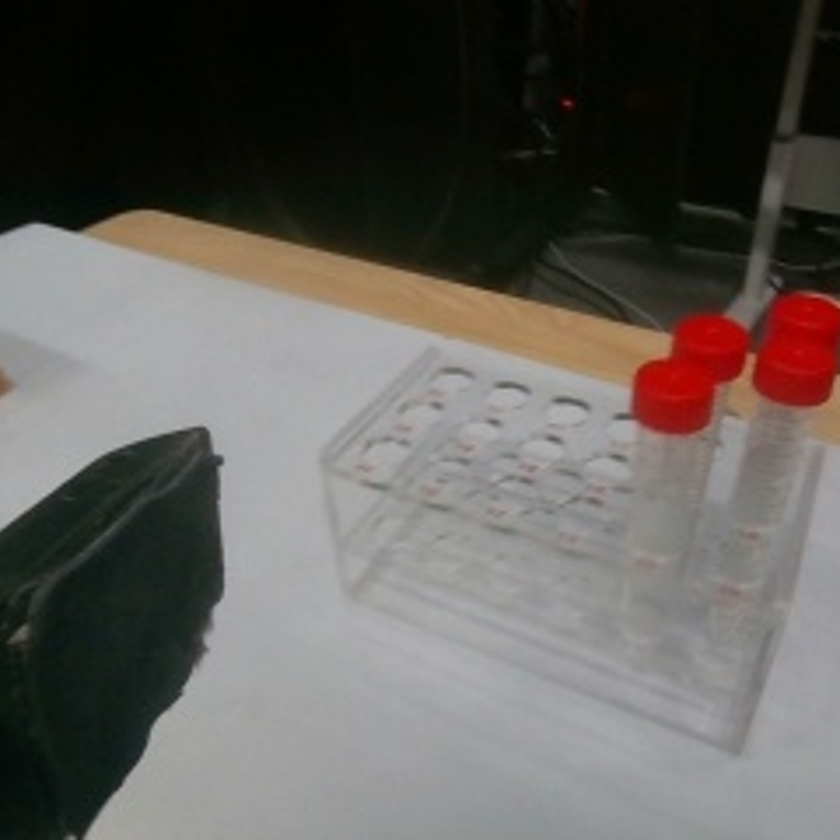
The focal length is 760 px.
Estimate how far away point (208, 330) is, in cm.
47.1
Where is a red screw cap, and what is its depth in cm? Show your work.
Location: (796, 372)
Edge pixels: (757, 372), (838, 372)
Size in pixels = 838 - 757 = 81 px
Actual size: about 2.0 cm
Distance = focal length * actual size / size in pixels = 760 * 2.0 / 81 = 18.8 cm
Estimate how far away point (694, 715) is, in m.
0.255
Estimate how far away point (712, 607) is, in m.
0.215
